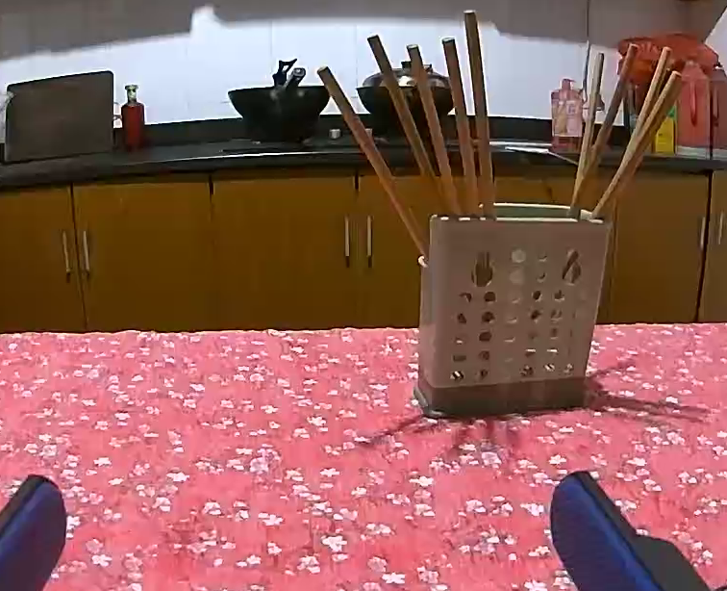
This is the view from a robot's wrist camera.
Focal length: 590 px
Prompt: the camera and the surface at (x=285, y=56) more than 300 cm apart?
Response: No

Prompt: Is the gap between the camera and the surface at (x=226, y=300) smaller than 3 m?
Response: Yes

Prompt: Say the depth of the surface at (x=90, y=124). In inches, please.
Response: About 72.0 in

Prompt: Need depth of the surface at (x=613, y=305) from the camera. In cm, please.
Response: About 173.4 cm

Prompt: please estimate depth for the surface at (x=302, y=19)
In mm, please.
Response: About 1903 mm

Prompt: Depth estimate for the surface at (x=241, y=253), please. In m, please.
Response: About 1.525 m

